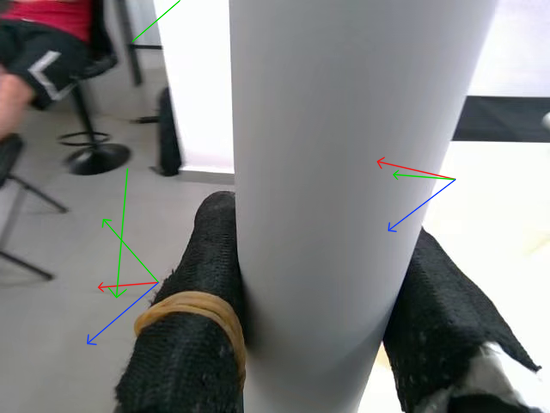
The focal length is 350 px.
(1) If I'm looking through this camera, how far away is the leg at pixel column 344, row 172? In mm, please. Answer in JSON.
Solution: {"answer_mm": 54}
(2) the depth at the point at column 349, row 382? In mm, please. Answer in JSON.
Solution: {"answer_mm": 74}
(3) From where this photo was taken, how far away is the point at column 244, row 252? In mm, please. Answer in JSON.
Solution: {"answer_mm": 62}
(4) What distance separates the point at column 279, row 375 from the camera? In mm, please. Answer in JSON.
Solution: {"answer_mm": 71}
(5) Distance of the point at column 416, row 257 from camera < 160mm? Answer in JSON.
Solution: {"answer": true}
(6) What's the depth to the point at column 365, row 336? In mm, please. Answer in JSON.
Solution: {"answer_mm": 65}
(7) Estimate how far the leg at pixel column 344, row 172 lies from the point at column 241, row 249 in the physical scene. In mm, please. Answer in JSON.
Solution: {"answer_mm": 23}
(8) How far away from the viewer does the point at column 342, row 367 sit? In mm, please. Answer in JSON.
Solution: {"answer_mm": 69}
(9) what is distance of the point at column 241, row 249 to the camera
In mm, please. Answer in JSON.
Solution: {"answer_mm": 62}
